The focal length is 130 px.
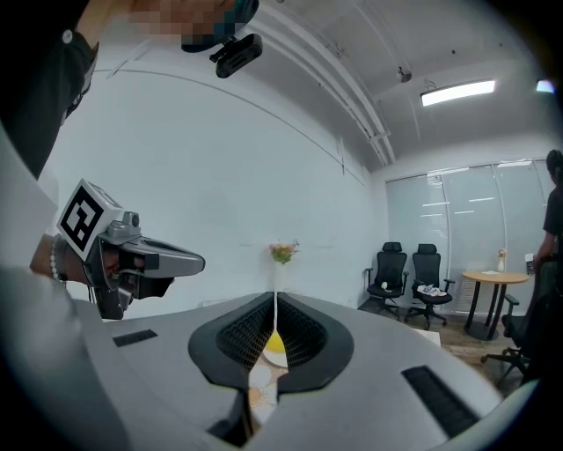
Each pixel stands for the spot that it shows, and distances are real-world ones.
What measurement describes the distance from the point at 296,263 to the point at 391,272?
1.805m

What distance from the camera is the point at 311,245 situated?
3.630ft

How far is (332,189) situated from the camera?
133.8cm

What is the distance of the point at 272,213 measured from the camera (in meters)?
0.895

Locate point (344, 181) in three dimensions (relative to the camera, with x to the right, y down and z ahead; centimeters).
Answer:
(81.5, -55.5, 152.4)

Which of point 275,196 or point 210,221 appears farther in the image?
point 275,196

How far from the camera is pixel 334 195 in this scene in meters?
1.362

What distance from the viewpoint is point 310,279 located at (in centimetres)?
108.3

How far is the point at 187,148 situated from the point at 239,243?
624 mm

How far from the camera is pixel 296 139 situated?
3.532 feet

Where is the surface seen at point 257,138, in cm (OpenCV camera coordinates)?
(-15.9, -62.6, 84.5)

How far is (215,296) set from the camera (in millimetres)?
647

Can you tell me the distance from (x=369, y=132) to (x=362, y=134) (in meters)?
1.013

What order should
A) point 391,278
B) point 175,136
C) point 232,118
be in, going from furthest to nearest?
1. point 391,278
2. point 232,118
3. point 175,136

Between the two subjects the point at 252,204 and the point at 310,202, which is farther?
the point at 310,202

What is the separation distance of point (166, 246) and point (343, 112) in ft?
9.773

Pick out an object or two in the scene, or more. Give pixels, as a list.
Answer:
- corn cob (274, 340)

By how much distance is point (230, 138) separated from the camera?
735 mm
